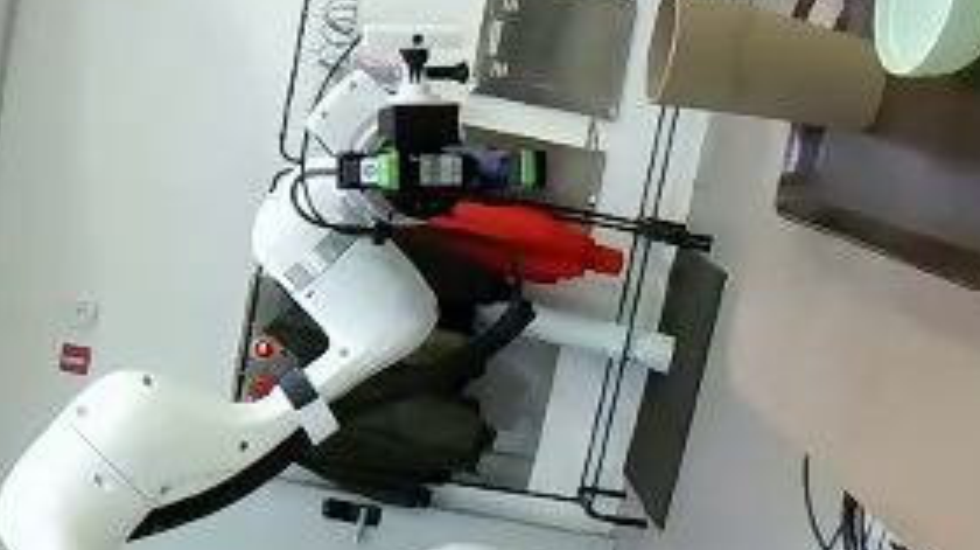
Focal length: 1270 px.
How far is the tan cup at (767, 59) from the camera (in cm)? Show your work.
Real size ≈ 6.7 cm
Edge pixels: (759, 113), (775, 16)
Apparent size = √((775 - 759)² + (113 - 16)²) = 98 px
Depth = focal length · real size / apparent size = 1270 · 6.7 / 98 = 86.8 cm
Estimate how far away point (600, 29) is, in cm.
470.0
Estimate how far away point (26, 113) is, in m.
4.694
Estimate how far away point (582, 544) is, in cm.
501.5
